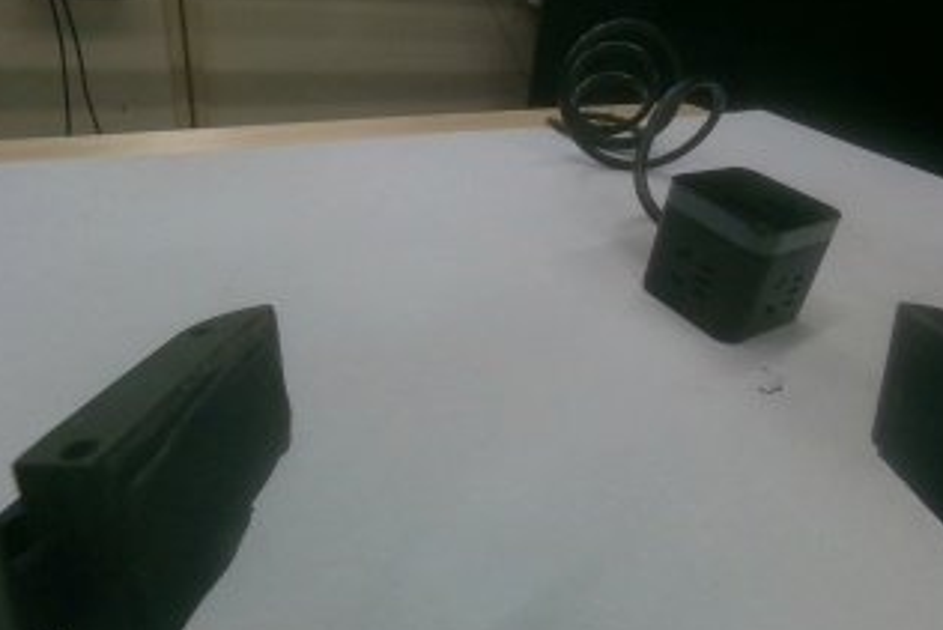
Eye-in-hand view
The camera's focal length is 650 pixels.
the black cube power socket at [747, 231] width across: 7 cm
